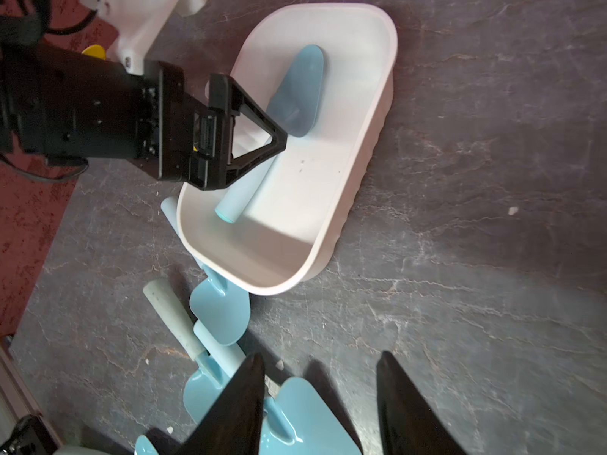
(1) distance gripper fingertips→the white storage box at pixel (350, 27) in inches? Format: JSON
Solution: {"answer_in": 10.4}
